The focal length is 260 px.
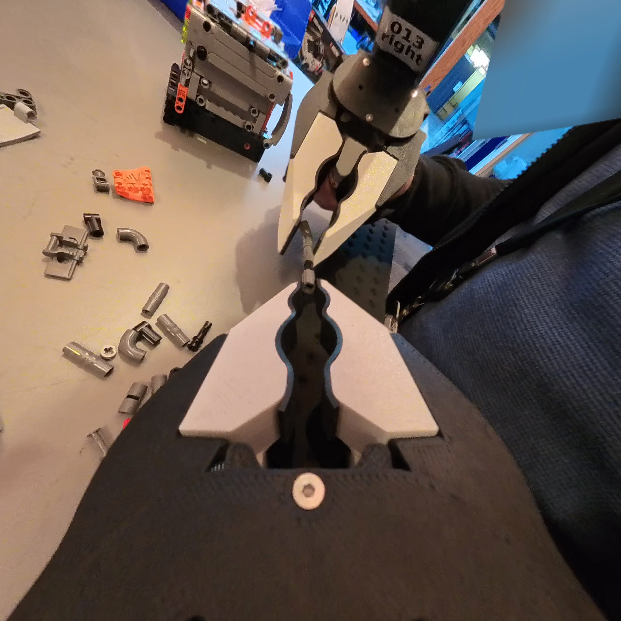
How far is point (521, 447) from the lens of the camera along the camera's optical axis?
0.481 feet

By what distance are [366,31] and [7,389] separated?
300.0 centimetres

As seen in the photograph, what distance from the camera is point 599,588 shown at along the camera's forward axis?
0.389 feet

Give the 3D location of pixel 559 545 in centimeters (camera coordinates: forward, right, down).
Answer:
(12.8, 12.2, 11.5)

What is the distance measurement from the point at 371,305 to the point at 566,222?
0.537 feet

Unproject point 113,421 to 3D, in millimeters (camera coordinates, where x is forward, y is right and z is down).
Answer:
(138, -104, 59)

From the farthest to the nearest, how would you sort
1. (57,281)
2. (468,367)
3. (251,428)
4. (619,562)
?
(468,367)
(57,281)
(619,562)
(251,428)

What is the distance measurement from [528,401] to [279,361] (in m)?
0.156

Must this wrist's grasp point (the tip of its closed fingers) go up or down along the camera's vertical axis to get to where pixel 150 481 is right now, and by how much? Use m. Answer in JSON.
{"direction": "down", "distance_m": 0.051}

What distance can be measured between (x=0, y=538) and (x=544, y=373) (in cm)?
26.4

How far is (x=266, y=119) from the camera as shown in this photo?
0.919 ft

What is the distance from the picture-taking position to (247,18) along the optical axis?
9.06 inches

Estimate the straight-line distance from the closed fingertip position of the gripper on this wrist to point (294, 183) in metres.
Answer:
0.076

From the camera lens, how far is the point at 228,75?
0.236m

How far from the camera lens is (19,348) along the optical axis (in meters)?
0.130

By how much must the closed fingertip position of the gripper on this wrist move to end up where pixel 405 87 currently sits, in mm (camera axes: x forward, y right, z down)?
(38, 69, -147)

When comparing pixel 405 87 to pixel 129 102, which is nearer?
pixel 405 87

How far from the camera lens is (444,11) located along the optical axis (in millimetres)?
139

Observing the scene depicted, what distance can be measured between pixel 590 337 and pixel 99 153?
0.350m

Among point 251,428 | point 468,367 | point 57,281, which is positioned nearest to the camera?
point 251,428

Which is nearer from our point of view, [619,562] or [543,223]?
[619,562]

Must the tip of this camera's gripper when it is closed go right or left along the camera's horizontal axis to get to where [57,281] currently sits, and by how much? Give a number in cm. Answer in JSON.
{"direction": "left", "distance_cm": 14.8}

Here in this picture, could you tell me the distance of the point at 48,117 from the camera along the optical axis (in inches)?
7.66

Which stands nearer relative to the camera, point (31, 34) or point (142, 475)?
point (142, 475)

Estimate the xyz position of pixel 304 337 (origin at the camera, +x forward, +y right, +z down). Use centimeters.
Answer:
(21.6, -0.5, 2.3)

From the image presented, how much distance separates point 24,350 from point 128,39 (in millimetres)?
360

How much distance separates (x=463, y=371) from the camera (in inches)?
7.45
